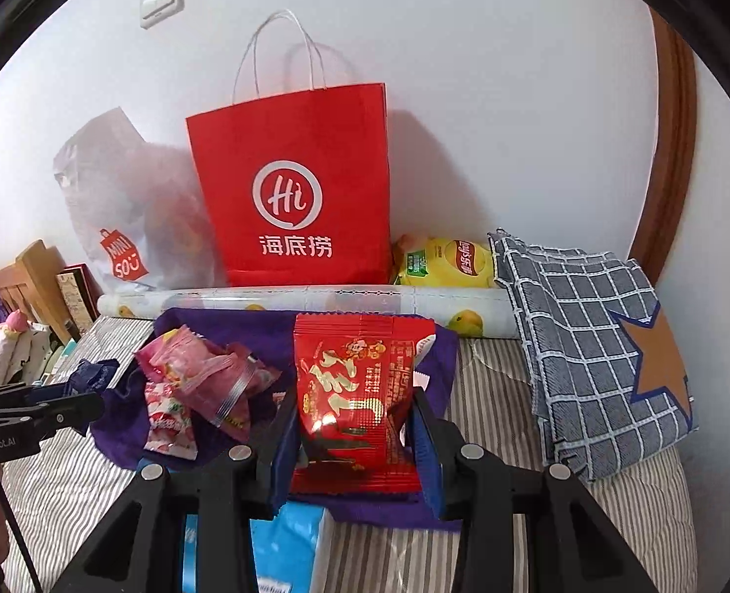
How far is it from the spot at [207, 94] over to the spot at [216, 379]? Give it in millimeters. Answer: About 405 millimeters
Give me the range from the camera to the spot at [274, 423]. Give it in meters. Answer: About 0.089 meters
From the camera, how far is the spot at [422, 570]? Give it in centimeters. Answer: About 14.9 centimeters
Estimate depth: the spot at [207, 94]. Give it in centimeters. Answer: About 33.2 centimeters
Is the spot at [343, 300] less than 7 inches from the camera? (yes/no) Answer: No
